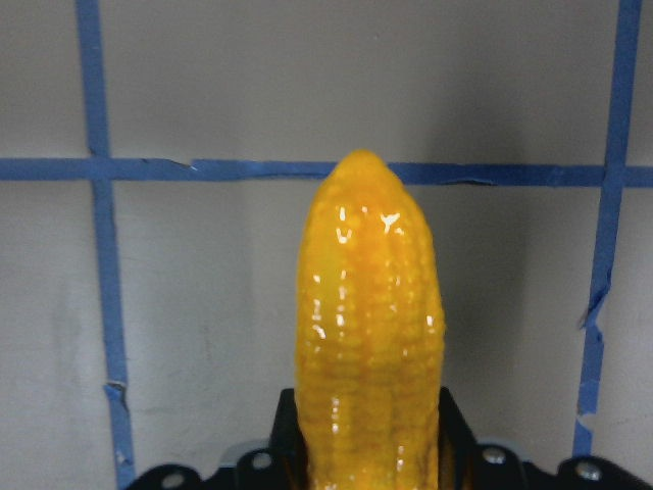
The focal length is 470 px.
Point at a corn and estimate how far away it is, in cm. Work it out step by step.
Position in the image: (370, 316)
Opposite edges: (298, 320), (443, 320)
Span in the image = 443 - 298 = 145 px
Real span ≈ 4.5 cm
Distance from the camera = focal length × real span / span in the image = 470 × 4.5 / 145 = 14.6 cm
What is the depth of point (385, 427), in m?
0.135
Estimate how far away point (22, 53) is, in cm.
19.5
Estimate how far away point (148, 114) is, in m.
0.201
